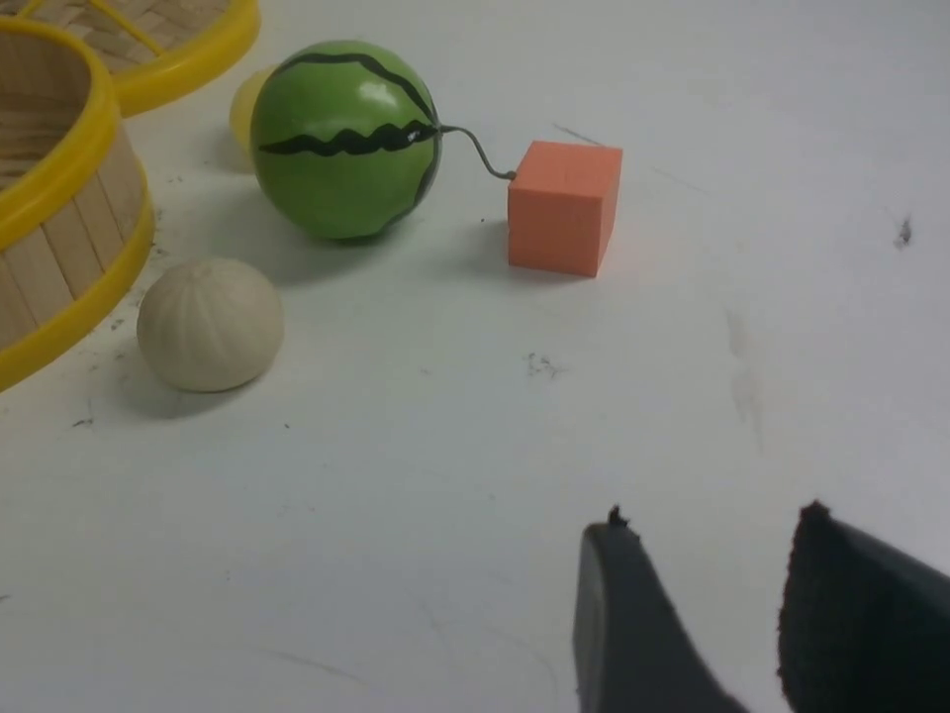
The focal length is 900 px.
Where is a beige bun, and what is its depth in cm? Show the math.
Position in the image: (211, 325)
Edges: (137, 325), (284, 325)
Apparent size = 284 − 137 = 147 px
Real size ≈ 5.1 cm
Depth = focal length × real size ÷ apparent size = 900 × 5.1 ÷ 147 = 31.2 cm
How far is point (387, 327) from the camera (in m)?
0.334
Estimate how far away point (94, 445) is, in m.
0.314
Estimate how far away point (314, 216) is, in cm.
35.1
